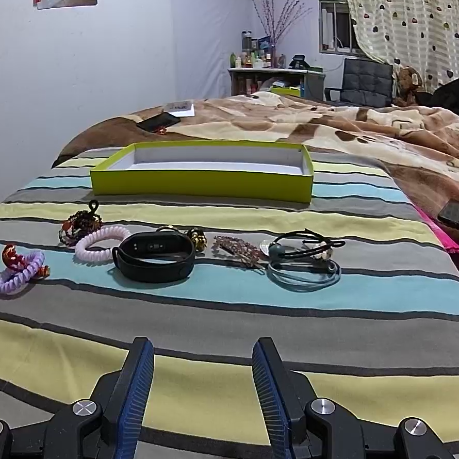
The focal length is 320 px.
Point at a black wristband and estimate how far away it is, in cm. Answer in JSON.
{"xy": [161, 243], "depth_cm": 26.9}
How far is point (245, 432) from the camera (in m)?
0.14
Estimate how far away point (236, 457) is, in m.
0.12
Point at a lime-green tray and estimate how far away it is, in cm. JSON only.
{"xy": [166, 171], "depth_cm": 36.1}
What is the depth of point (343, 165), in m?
0.46
